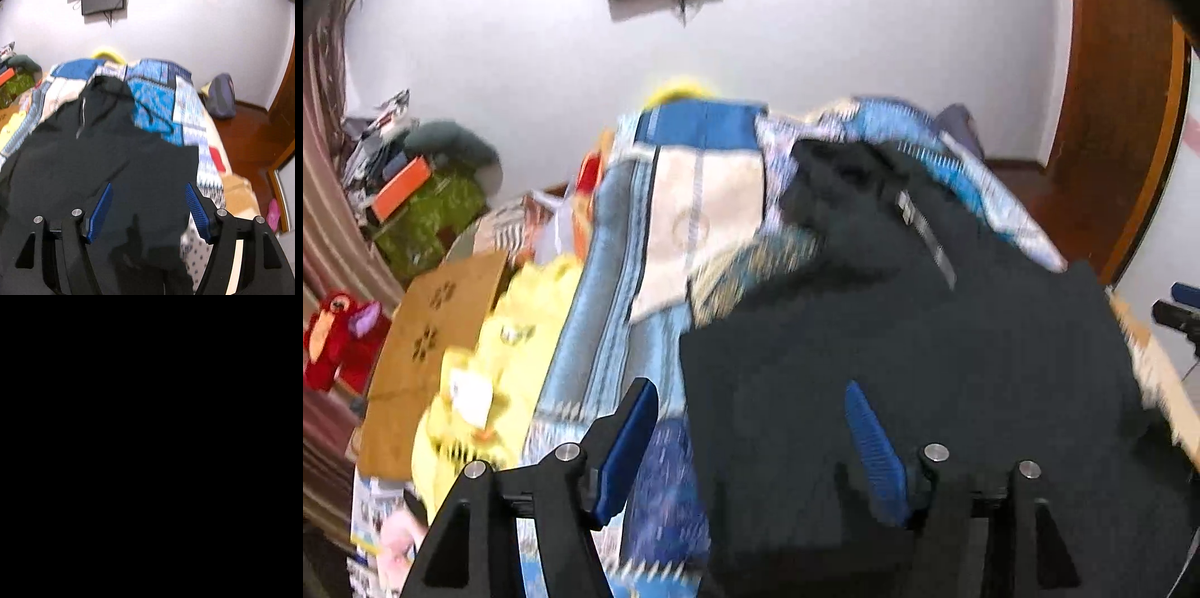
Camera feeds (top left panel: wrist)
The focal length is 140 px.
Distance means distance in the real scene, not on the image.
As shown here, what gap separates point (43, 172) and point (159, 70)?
568 mm

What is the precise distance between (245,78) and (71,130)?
5.616 ft

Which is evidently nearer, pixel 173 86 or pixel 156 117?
pixel 156 117

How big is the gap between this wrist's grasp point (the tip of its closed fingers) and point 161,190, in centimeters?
12.2

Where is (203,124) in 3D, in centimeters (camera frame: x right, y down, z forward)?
(19.6, -7.9, 46.0)

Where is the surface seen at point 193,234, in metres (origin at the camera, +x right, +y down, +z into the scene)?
(0.071, 0.133, 0.177)

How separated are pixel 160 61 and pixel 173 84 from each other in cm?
20.1

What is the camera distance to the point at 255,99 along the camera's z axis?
4.357ft

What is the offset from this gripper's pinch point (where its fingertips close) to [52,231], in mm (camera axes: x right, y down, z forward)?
(-56, 10, -72)

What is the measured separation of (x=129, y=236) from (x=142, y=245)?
24 millimetres

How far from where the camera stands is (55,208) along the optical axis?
7.47 inches

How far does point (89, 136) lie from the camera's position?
28.8 centimetres

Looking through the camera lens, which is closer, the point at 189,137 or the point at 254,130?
the point at 189,137

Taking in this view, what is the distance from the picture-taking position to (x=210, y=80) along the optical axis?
1265 millimetres

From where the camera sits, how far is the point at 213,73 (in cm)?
119.4

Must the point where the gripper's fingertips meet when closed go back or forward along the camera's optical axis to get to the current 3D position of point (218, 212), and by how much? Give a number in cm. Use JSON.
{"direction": "back", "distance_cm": 5.8}

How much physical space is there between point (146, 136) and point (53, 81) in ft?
1.734

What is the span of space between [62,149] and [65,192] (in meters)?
0.100

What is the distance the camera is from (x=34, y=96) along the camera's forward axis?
44.8cm

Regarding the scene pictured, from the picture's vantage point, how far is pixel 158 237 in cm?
17.9

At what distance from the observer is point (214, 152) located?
402 mm

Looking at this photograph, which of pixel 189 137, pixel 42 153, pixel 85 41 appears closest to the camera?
pixel 42 153

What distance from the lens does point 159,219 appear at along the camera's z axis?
0.203 meters

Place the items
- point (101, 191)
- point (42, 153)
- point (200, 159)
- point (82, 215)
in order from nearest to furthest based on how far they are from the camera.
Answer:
point (82, 215) < point (101, 191) < point (42, 153) < point (200, 159)

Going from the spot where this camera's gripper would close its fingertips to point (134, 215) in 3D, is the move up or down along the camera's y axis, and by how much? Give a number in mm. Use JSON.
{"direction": "down", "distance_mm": 69}

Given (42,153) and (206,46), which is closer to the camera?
(42,153)

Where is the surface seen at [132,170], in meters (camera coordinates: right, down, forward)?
(-0.029, 0.043, 0.261)
